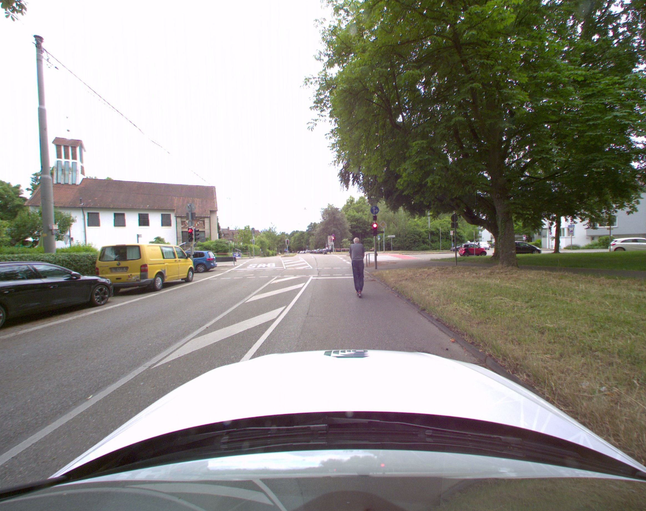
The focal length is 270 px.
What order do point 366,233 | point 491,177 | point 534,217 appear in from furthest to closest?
point 366,233
point 534,217
point 491,177

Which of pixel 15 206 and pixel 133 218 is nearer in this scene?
pixel 133 218

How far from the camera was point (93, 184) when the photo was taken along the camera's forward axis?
4932 cm

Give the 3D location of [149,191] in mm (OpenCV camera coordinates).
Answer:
(-31601, -11567, 51563)

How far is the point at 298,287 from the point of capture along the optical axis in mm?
11120

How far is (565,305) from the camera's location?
4522mm

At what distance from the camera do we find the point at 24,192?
214ft

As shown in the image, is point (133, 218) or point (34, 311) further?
point (133, 218)

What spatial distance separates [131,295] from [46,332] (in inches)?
202

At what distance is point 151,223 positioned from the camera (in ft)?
160

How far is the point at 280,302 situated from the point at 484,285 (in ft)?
18.8

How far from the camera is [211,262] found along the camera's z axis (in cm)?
2086

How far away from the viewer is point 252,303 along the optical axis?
26.0 ft

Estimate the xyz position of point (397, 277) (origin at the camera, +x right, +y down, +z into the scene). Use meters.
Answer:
(3.19, 0.90, 11.29)

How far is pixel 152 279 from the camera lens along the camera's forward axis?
37.0 ft

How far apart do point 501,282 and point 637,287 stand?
264cm

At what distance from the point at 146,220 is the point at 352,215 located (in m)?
42.3

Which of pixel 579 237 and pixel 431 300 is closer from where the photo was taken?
pixel 431 300

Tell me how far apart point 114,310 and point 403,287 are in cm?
834

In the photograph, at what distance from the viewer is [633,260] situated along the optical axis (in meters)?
11.8

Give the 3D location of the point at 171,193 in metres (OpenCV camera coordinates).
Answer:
(-28.31, -11.47, 52.53)

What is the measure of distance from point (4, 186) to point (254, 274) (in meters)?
82.2

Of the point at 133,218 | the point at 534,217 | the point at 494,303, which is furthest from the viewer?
the point at 133,218
